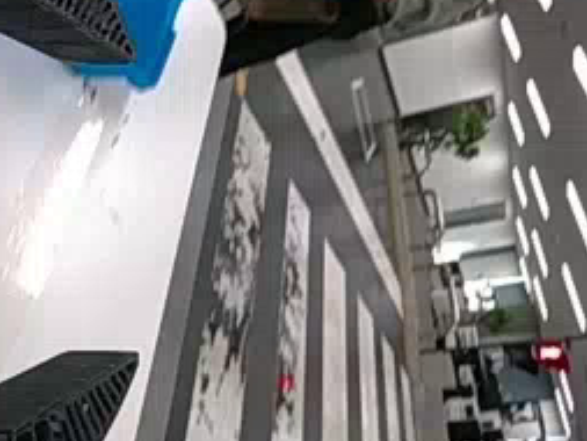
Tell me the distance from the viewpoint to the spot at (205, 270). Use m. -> 2.200 meters.
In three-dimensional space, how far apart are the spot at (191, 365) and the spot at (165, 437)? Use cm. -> 28.1 centimeters.
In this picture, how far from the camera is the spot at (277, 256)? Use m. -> 3.011 meters.
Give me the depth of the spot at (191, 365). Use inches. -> 77.8 inches.
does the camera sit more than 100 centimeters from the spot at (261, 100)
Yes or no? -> Yes.
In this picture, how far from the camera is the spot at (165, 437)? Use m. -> 1.772 meters.
